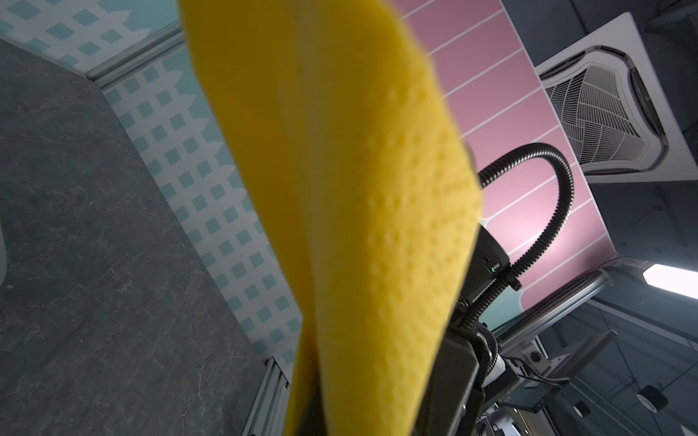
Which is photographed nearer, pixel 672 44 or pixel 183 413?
pixel 183 413

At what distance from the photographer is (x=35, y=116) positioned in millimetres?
421

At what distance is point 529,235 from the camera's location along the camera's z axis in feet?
2.385

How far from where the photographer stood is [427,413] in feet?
0.237

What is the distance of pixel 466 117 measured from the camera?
27.22 inches

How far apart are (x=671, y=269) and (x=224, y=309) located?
986 millimetres

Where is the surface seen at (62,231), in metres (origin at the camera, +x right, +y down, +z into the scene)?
(-0.375, 0.016, 0.377)

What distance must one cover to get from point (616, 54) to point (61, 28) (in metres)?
2.291

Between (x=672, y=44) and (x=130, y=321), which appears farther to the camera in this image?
(x=672, y=44)

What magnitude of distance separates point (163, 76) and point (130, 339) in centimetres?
55.3

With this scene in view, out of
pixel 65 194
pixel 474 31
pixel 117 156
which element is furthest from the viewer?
pixel 474 31

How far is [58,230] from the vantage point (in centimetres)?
37.2

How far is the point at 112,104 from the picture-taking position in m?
0.656

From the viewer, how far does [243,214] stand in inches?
27.17

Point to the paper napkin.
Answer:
[340,220]

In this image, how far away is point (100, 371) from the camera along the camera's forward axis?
1.116 ft

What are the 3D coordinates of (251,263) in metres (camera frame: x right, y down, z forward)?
(-0.238, 0.103, 0.701)

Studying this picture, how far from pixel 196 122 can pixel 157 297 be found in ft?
1.290
